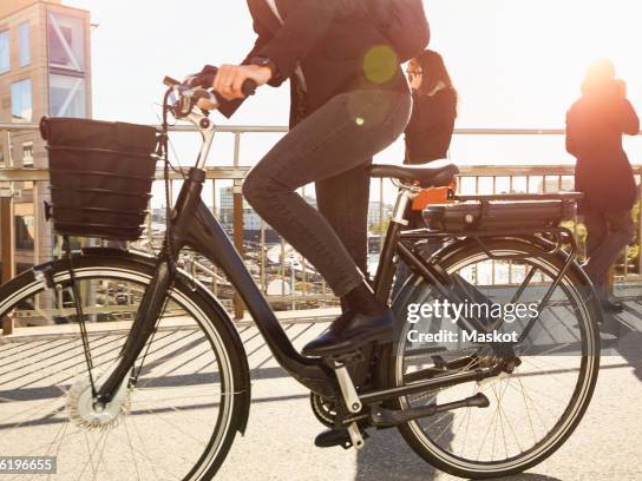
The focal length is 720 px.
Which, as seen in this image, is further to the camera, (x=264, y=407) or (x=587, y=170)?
(x=587, y=170)

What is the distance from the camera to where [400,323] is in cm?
249

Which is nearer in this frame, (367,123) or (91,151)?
(91,151)

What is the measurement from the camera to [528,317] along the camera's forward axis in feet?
8.80

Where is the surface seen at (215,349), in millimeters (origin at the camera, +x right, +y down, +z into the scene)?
(-331, 343, 2261)

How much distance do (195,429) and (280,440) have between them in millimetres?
742

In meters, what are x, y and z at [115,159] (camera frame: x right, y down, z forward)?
(-0.56, -0.22, 1.97)

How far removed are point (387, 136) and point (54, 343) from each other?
190cm

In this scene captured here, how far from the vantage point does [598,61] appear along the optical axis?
17.5 feet

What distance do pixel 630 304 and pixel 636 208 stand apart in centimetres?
249

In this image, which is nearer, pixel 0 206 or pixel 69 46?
pixel 0 206

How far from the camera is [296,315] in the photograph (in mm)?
6272

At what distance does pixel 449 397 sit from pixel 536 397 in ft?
1.75

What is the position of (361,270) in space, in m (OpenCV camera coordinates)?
(0.15, 0.11, 2.67)

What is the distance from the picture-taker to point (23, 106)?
4628cm

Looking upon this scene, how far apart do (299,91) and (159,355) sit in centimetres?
144

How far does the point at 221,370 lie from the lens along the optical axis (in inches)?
89.6

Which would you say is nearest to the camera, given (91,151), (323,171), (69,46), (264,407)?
(91,151)

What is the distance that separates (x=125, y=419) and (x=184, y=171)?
2.72 feet

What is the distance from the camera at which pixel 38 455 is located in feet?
9.29

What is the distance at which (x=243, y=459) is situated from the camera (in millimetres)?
2937

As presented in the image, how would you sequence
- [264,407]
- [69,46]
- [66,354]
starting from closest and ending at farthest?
1. [66,354]
2. [264,407]
3. [69,46]

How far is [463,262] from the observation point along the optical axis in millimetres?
2589
